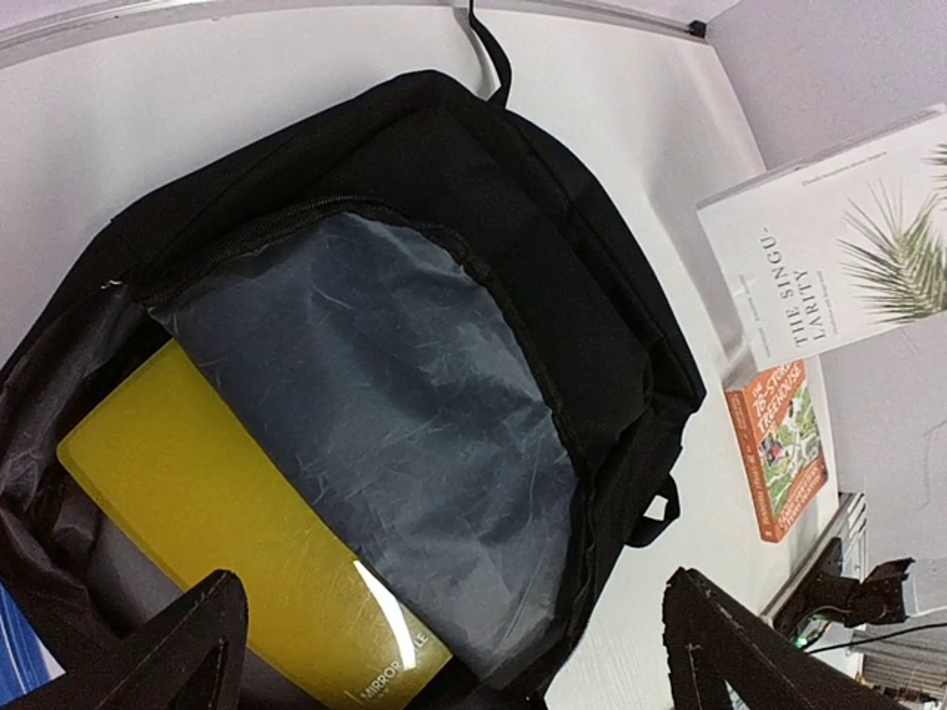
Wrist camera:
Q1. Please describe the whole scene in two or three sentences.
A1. A black fabric bag with a grey inner lining lies on a white surface, and a flat yellow item rests inside it. To the right are a white book with a green plant on its cover and a thick orange book. Two dark gripper fingers are visible at the bottom of the view.

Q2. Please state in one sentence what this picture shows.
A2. The picture shows a black bag on a white surface with a yellow book-like item inside it and two books to its right.

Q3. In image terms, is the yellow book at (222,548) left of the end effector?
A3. Yes

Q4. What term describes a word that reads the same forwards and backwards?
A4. A palindrome

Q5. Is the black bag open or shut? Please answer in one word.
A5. Open

